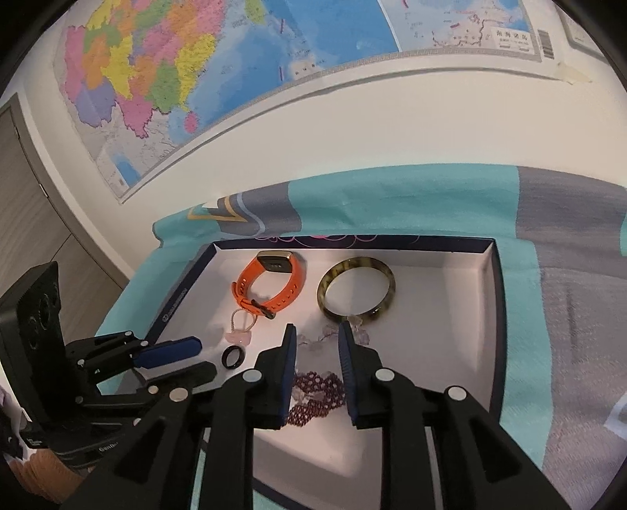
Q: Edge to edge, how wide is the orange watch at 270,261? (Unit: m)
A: Around 0.064 m.
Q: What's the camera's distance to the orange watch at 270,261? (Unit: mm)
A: Around 226 mm.
